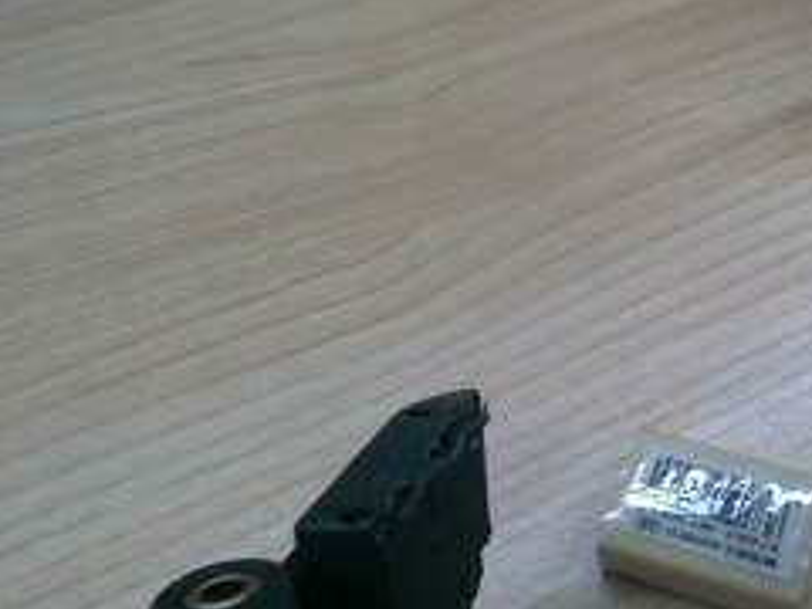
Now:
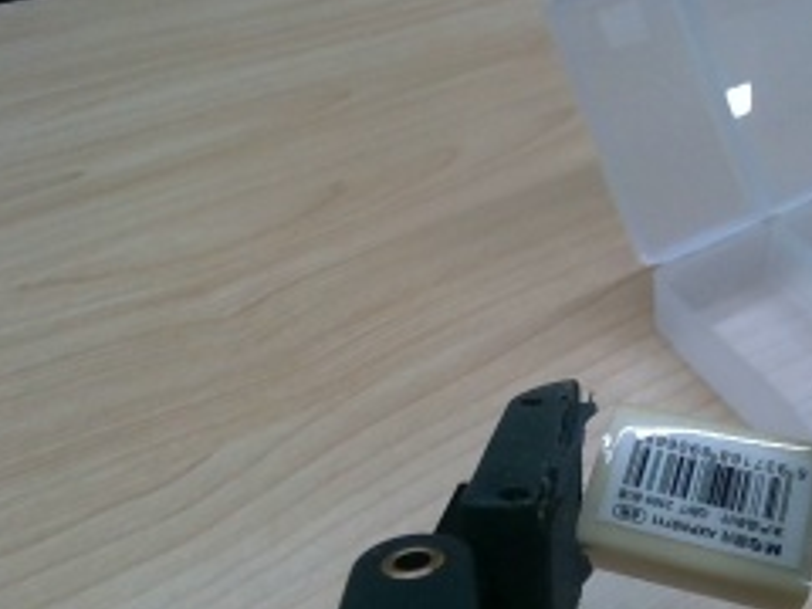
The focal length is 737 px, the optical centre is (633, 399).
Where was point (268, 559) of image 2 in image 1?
[485, 339]
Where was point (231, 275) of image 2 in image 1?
[409, 62]
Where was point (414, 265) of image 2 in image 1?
[606, 63]
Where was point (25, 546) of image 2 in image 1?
[230, 308]
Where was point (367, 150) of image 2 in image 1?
out of view
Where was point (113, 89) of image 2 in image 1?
out of view
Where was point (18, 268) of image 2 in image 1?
[185, 44]
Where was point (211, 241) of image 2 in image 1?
[383, 28]
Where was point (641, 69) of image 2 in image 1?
out of view
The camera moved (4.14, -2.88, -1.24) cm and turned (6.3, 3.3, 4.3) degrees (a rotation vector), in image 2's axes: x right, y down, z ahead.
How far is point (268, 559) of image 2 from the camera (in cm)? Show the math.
In image 1: (485, 339)
Lens distortion: small
Corrected for the turn = (485, 339) rotated by (-6.3, -3.3, -4.3) degrees = (440, 433)
Shift in x = 440 - 268 = 172 px
Pixels from centre = 440 - 633 = -193 px
Depth = (focal length * move right - pixels from centre * move ahead) / shift = (737 * 4.14 - (-193) * (-1.24)) / 172 = (3051.18 - 239.32) / 172 = 2811.86 / 172 = 16.3 cm
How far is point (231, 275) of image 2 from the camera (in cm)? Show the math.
In image 1: (409, 62)
Lens distortion: small
Corrected for the turn = (409, 62) rotated by (-6.3, -3.3, -4.3) degrees = (351, 169)
Shift in x = 351 - 231 = 120 px
Pixels from centre = 351 - 633 = -282 px
Depth = (focal length * move right - pixels from centre * move ahead) / shift = (737 * 4.14 - (-282) * (-1.24)) / 120 = (3051.18 - 349.68) / 120 = 2701.5 / 120 = 22.5 cm
